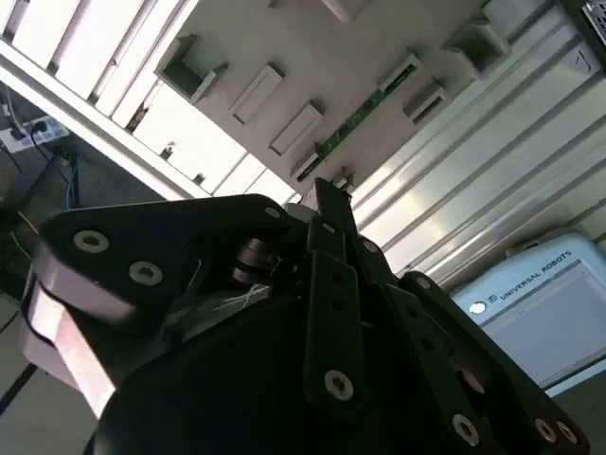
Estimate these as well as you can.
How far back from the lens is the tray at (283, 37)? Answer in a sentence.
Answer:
In camera coordinates, the tray at (283, 37) has a depth of 30.6 cm.
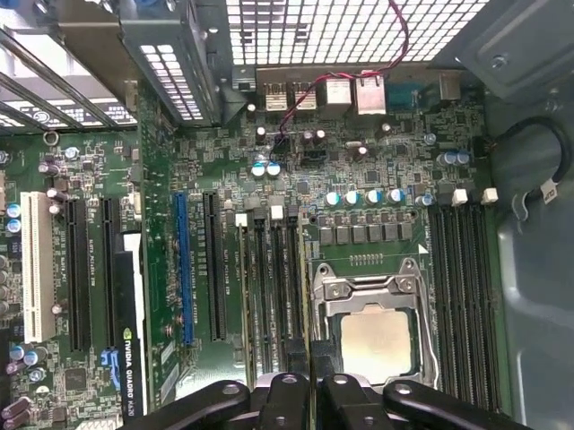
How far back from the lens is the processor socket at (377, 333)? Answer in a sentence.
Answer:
In camera coordinates, the processor socket at (377, 333) has a depth of 21.9 cm.
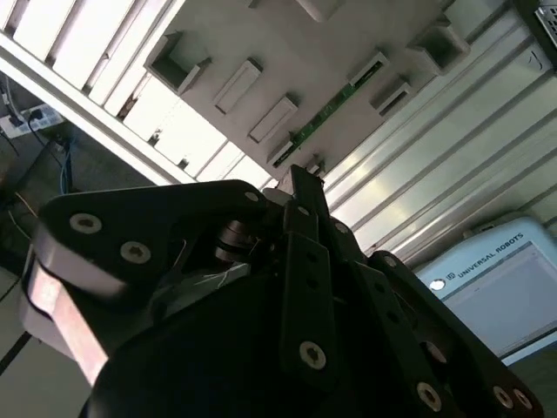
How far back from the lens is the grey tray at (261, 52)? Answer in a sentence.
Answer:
In camera coordinates, the grey tray at (261, 52) has a depth of 31.5 cm.
